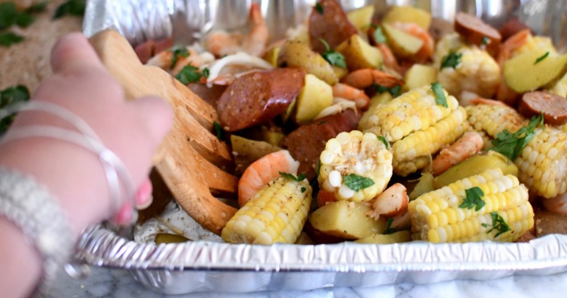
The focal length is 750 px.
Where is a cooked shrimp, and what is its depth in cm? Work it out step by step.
Location: (502, 58)
Edge pixels: (503, 102), (516, 33)
Apparent span = √((516 - 503)² + (102 - 33)²) = 70 px
Real span ≈ 6.1 cm
Depth = focal length × real span / apparent span = 750 × 6.1 / 70 = 65.4 cm
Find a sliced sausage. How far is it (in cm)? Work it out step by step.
Location: (258, 97)
Edge pixels: (219, 118), (305, 73)
Apparent span = √((305 - 219)² + (118 - 73)²) = 97 px
Real span ≈ 6.9 cm
Depth = focal length × real span / apparent span = 750 × 6.9 / 97 = 53.4 cm
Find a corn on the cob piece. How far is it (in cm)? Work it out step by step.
Location: (473, 222)
Edge pixels: (412, 219), (529, 203)
Apparent span = √((529 - 412)² + (219 - 203)²) = 118 px
Real span ≈ 7.4 cm
Depth = focal length × real span / apparent span = 750 × 7.4 / 118 = 47.0 cm
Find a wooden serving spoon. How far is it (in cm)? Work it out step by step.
Location: (183, 138)
Edge pixels: (110, 30), (228, 218)
Apparent span = √((228 - 110)² + (218 - 30)²) = 222 px
Real span ≈ 14.0 cm
Depth = focal length × real span / apparent span = 750 × 14.0 / 222 = 47.3 cm
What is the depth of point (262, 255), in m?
0.435
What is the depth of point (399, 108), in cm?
51.5
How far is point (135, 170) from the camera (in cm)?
38.1
